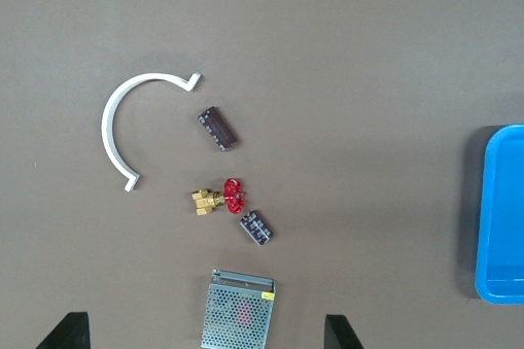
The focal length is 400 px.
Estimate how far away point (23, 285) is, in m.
0.656
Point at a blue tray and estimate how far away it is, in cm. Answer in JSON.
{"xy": [518, 240], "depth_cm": 59.3}
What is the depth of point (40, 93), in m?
0.593
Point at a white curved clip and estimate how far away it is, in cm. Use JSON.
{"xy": [110, 108], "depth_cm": 57.1}
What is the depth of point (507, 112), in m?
0.562
